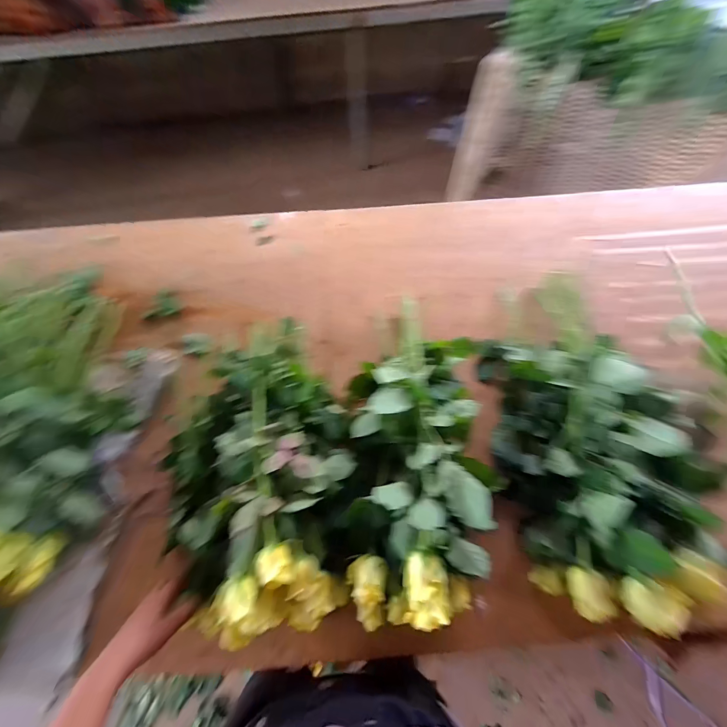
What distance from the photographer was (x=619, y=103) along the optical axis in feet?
3.808

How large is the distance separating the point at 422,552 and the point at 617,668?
1.156 meters

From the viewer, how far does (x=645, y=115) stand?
5.305 ft

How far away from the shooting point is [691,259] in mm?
986

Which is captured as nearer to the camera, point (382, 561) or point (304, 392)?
point (382, 561)

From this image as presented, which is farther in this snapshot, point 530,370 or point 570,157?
point 570,157

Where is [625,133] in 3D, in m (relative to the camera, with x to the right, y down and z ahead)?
(1.369, -1.200, 1.677)

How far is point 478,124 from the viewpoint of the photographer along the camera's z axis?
1.564 metres

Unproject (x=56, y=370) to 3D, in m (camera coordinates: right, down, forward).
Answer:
(-0.577, 0.013, 0.605)

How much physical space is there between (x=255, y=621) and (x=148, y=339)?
1.921 ft

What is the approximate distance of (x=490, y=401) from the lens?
0.601m

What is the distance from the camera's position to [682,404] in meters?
0.539

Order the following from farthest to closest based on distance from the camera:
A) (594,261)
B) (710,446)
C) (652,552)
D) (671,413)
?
1. (594,261)
2. (671,413)
3. (710,446)
4. (652,552)

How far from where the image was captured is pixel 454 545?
415mm

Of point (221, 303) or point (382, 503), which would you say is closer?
point (382, 503)

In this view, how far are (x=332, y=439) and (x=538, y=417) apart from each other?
0.346 meters

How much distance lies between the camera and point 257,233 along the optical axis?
798 mm

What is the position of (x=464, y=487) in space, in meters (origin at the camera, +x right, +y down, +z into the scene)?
(0.126, 0.155, 0.402)

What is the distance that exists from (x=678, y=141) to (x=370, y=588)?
245.1cm

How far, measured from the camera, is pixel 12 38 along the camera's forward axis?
161.3 cm

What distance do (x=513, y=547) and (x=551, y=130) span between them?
2166 millimetres

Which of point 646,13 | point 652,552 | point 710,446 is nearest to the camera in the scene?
point 652,552

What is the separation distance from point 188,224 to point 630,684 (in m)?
1.780
